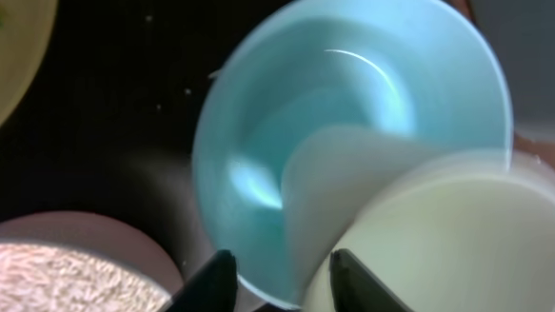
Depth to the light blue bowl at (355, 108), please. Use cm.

14.3 cm

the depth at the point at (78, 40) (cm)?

11.7 cm

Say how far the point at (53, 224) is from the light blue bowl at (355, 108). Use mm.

140 mm

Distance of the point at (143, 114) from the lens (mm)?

128 mm

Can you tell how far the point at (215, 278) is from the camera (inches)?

3.0 in

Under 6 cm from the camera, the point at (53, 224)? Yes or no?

no

